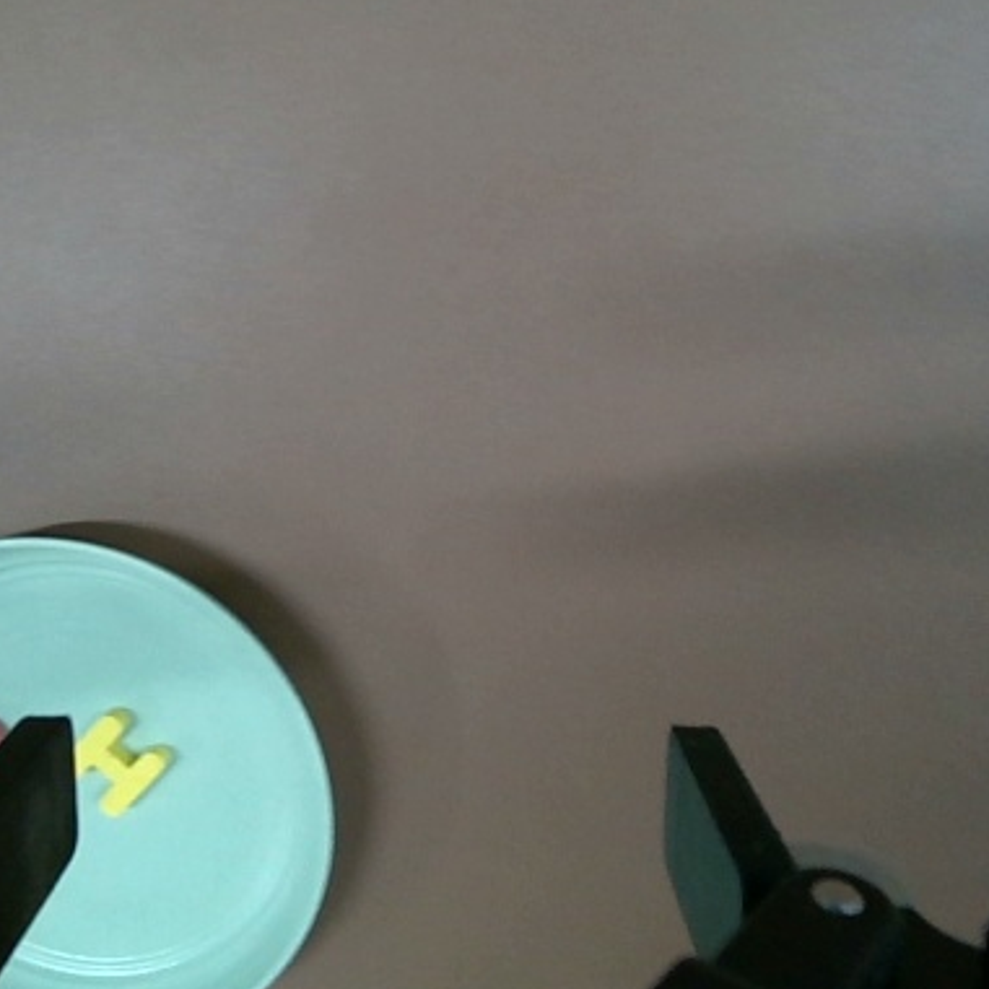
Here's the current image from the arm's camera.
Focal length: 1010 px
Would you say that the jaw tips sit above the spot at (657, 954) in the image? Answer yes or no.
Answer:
Yes.
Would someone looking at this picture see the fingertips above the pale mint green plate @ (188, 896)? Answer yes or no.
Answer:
Yes.
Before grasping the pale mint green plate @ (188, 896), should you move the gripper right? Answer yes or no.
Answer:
no
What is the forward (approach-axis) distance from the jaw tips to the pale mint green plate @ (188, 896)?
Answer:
About 8.0 in, forward only.
